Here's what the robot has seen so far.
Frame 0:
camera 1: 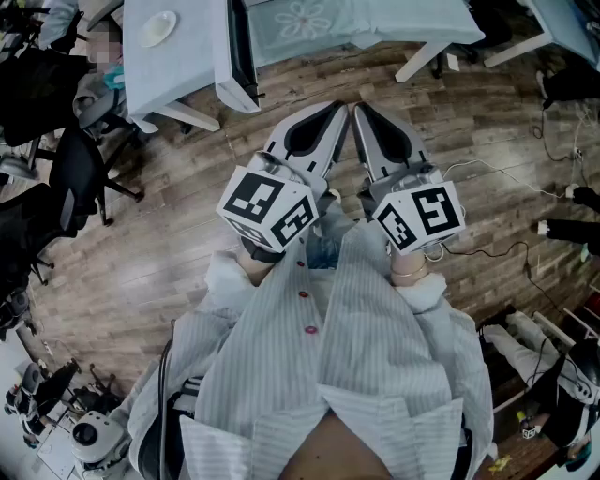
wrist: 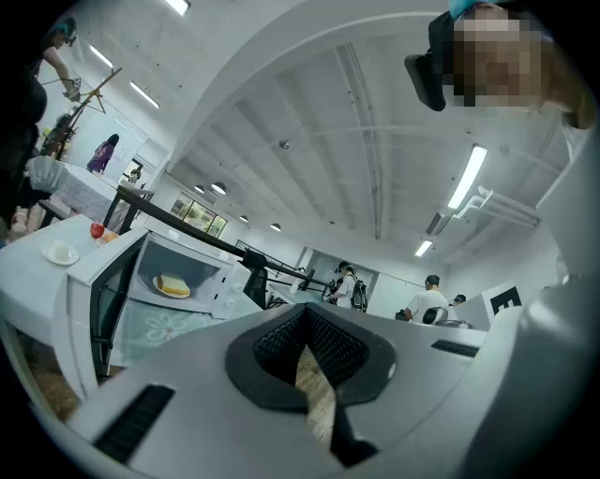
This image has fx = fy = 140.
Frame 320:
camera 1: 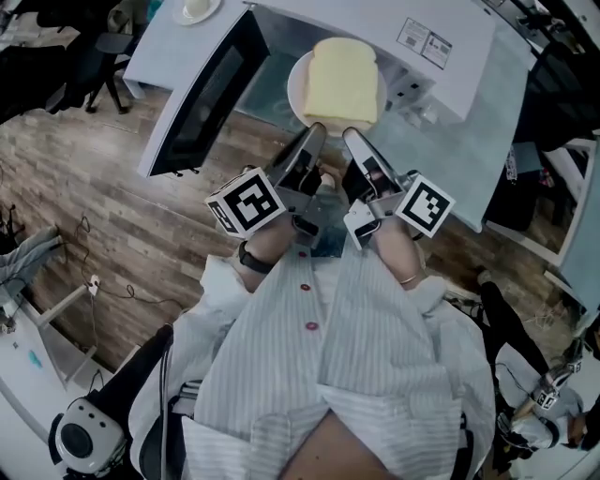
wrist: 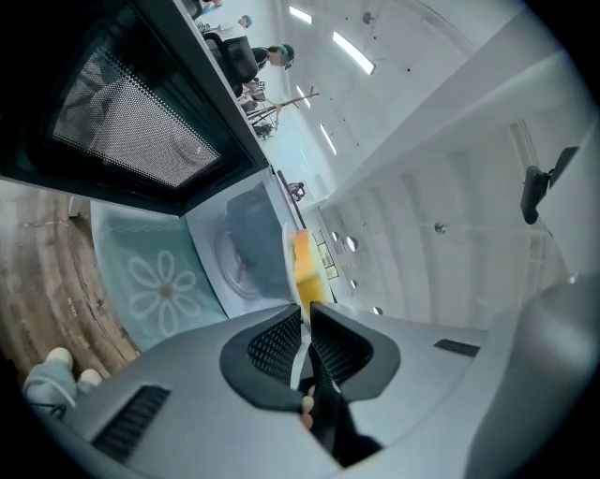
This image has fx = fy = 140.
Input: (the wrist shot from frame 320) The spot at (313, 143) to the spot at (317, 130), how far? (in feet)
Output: 1.8 feet.
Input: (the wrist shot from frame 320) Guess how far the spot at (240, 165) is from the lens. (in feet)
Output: 0.7 feet.
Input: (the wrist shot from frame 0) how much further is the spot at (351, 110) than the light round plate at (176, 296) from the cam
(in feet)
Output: 4.5 feet.
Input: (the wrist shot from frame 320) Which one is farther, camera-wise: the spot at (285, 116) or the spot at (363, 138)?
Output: The spot at (285, 116).
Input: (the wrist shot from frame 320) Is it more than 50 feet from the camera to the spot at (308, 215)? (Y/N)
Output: N.
